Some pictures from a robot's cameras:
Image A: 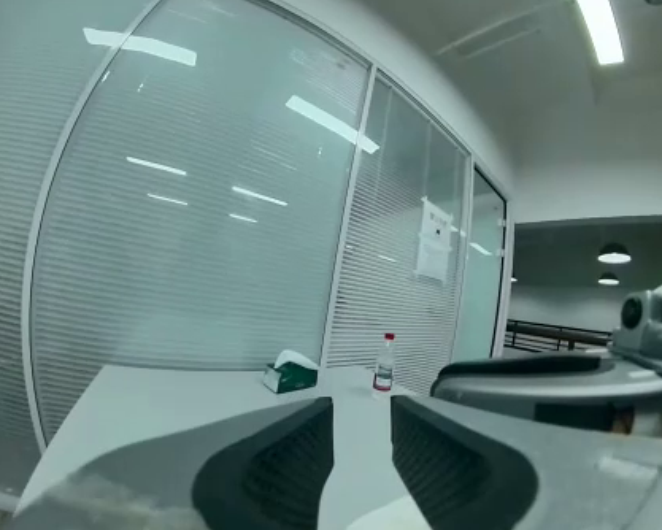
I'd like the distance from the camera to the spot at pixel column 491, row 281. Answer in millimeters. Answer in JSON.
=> {"result_mm": 1922}
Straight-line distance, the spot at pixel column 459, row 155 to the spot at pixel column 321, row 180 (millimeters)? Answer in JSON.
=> {"result_mm": 1290}
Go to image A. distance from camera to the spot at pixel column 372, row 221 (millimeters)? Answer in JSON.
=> {"result_mm": 1129}
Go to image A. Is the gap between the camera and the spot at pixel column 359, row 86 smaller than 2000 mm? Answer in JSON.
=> {"result": true}
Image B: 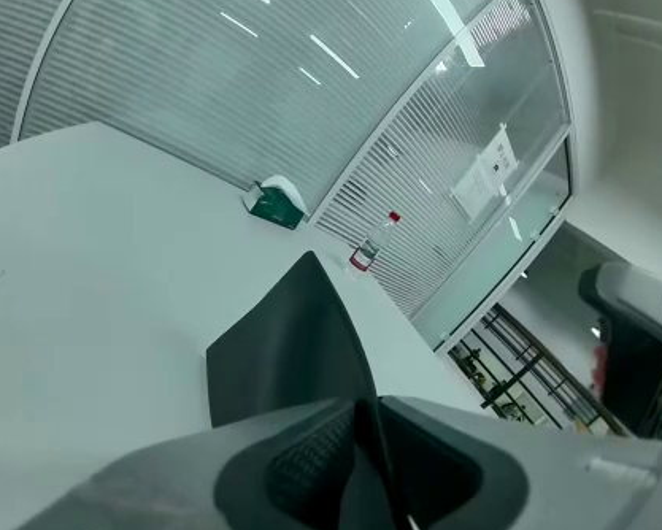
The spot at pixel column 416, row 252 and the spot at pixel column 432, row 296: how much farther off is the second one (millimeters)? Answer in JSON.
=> {"result_mm": 312}
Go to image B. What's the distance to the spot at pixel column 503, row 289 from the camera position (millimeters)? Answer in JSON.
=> {"result_mm": 1945}
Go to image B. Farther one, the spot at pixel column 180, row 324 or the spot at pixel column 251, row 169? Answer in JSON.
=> {"result": "spot at pixel column 251, row 169"}
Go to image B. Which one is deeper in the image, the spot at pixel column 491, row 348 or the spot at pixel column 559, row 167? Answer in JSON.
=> {"result": "spot at pixel column 491, row 348"}
